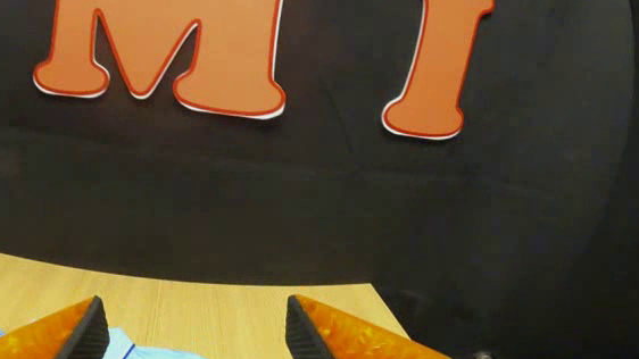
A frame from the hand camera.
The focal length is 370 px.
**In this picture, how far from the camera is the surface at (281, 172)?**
approximately 0.518 m

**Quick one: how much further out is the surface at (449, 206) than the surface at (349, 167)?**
approximately 0.090 m

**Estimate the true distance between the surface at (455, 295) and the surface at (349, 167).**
approximately 0.428 m

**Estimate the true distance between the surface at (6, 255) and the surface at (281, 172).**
approximately 0.532 m

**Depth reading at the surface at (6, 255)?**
approximately 0.471 m

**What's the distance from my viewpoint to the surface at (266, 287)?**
approximately 0.636 m

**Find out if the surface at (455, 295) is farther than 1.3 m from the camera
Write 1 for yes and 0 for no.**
0

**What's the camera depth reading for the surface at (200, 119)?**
approximately 0.449 m

